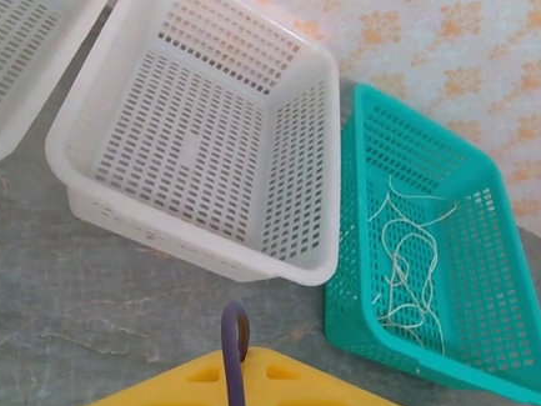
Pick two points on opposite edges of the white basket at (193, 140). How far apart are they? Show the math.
Physical size ≈ 26.1 cm
Edge pixels: (83, 66), (338, 194)
Size in the image = sqrt((338 - 83)^2 + (194 - 66)^2) = 285 px
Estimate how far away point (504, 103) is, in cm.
67.0
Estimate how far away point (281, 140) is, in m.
0.601
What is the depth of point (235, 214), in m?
0.539
